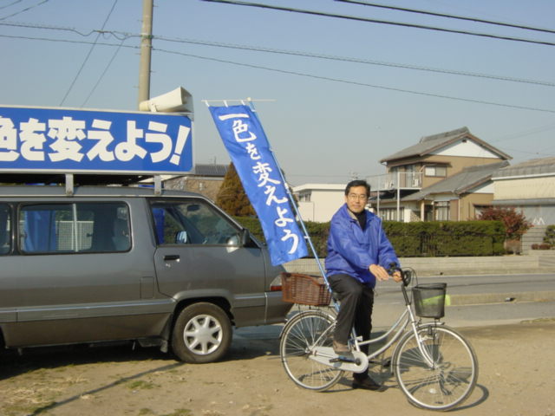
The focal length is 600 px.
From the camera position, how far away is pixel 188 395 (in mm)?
5355

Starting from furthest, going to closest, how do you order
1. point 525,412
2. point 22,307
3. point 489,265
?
point 489,265, point 22,307, point 525,412

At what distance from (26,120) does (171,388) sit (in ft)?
10.4

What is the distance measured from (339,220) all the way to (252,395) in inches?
68.8

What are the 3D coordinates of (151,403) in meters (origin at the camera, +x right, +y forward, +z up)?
(-1.08, 5.13, -1.68)

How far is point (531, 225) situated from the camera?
31.0m

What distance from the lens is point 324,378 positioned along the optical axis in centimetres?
553

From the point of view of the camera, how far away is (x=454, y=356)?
479 cm

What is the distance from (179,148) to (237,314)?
78.7 inches

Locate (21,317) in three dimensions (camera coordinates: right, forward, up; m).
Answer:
(-2.50, 5.84, -1.07)

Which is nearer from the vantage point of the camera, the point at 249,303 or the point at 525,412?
the point at 525,412

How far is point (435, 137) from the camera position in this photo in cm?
5078

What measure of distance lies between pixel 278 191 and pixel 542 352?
11.8 feet

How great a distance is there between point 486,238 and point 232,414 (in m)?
23.6

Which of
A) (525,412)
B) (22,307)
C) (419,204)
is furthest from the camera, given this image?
(419,204)

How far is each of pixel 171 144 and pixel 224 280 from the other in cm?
167

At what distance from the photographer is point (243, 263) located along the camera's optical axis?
6789 millimetres

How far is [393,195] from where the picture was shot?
48406mm

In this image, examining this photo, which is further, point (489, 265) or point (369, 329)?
point (489, 265)

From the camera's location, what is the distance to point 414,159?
45406 millimetres

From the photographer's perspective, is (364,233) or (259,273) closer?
(364,233)

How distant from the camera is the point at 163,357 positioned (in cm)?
699

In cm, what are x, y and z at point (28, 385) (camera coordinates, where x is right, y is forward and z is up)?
(-237, 568, -168)
